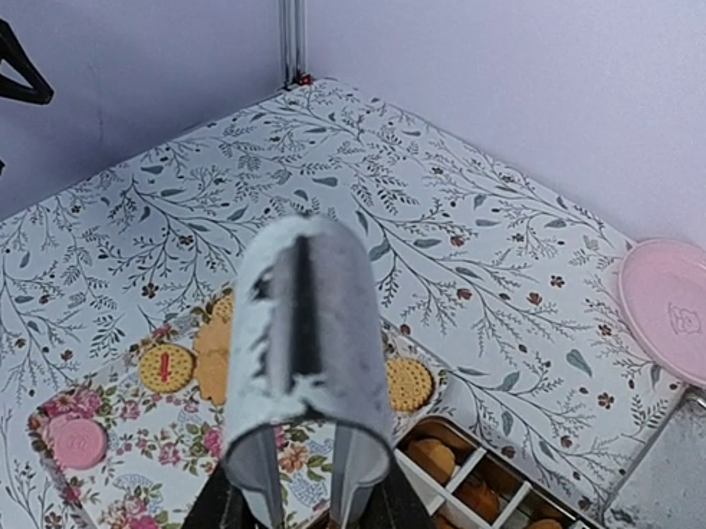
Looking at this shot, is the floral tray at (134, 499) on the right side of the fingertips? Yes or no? no
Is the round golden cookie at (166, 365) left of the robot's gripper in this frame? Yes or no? yes
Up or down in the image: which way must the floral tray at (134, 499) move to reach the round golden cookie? up
